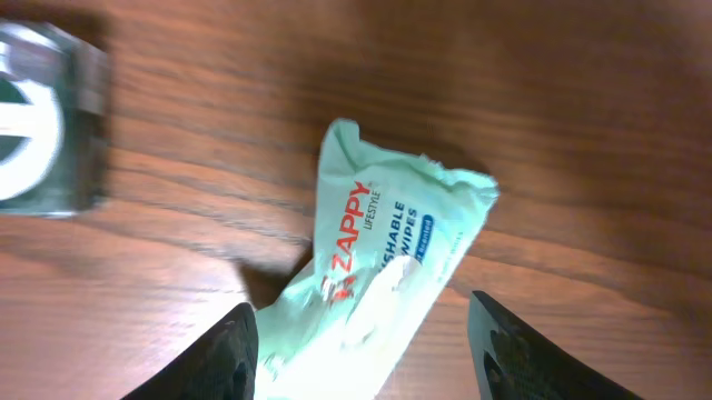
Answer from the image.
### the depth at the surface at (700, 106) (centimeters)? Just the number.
17.4

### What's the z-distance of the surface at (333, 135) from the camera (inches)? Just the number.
5.6

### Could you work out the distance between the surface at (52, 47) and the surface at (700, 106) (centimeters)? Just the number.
27.3

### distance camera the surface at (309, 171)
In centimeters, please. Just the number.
15.5

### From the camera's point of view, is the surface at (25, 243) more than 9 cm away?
yes

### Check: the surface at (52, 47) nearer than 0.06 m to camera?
no

